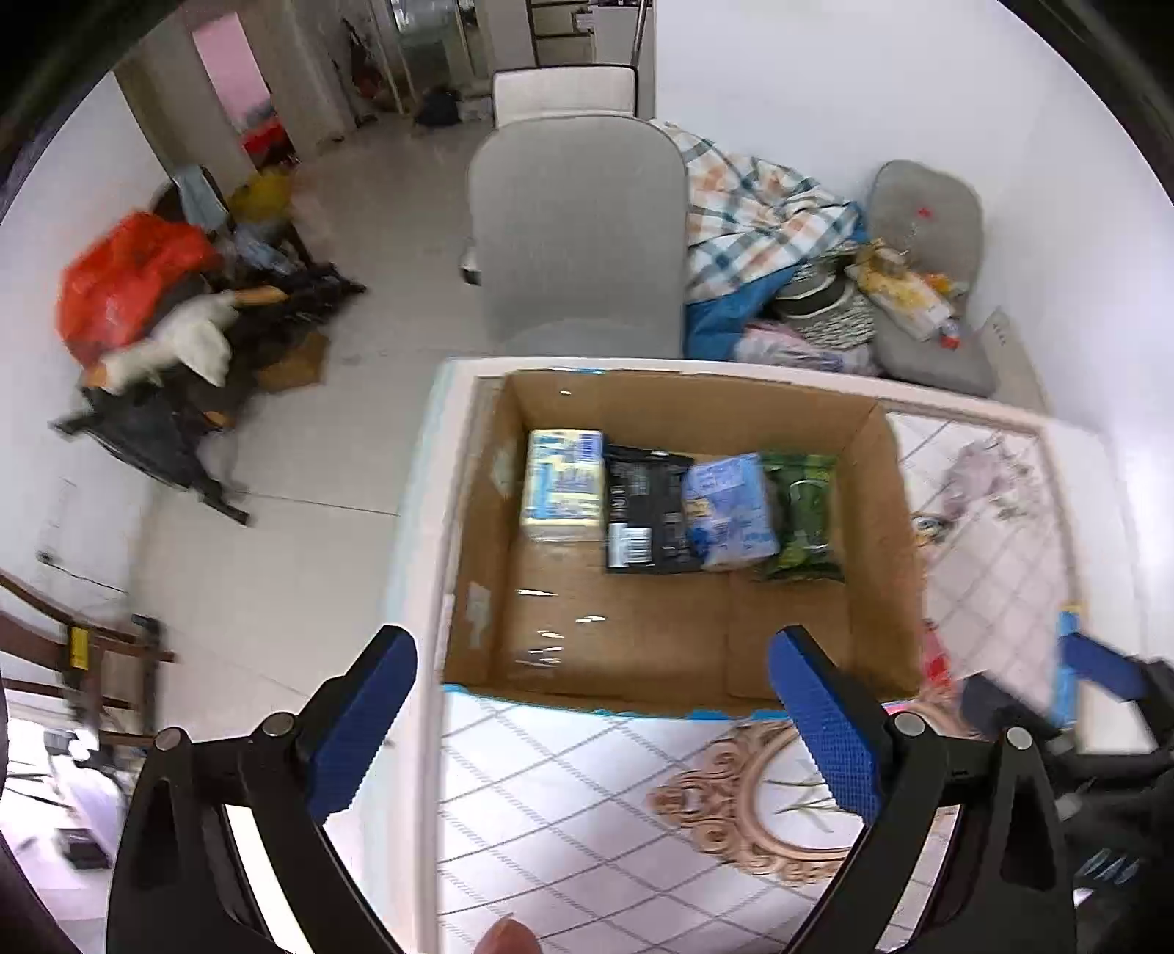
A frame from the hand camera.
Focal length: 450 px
The open cardboard box at x=872, y=514 would fall on which page of a book spread, left or right, if the image is printed mirrored?
left
Sweeping your eyes across from the right edge, would the open cardboard box at x=872, y=514 be seen before or after the midpoint?
before
Which of the two gets the larger horizontal pixel coordinate, the green pack at x=801, y=505 or the yellow pack at x=563, y=483?
the green pack
